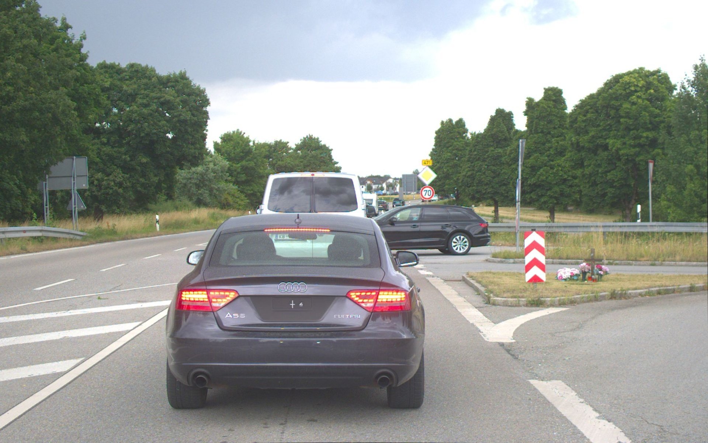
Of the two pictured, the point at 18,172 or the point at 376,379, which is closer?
the point at 376,379

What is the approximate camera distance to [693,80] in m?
64.9

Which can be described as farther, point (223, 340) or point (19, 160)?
point (19, 160)

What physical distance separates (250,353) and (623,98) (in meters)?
65.7

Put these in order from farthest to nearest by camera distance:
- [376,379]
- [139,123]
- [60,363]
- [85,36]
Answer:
1. [139,123]
2. [85,36]
3. [60,363]
4. [376,379]

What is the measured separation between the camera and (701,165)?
60540mm

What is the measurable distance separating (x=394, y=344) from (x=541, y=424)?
1.28 metres

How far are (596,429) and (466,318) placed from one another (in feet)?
25.6

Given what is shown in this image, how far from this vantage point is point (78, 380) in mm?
10560

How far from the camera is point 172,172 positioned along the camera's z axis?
78.2 metres

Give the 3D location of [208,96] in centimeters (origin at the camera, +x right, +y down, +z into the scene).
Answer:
(-897, -751, 7916)

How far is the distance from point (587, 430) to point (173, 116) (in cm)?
7013

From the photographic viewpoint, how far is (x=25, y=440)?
8.02m

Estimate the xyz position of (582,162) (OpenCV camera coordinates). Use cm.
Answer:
(1348, -314, 7383)

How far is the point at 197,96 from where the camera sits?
258ft

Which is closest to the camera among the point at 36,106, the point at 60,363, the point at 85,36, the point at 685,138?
the point at 60,363

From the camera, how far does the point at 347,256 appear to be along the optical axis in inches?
338

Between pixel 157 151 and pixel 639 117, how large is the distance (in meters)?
29.0

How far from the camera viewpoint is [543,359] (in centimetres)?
1203

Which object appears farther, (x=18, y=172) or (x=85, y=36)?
(x=85, y=36)

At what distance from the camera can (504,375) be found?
35.9 feet

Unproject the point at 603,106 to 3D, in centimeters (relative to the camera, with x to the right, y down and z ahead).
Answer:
(1447, -629, 7268)

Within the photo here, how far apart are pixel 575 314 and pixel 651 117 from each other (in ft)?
180
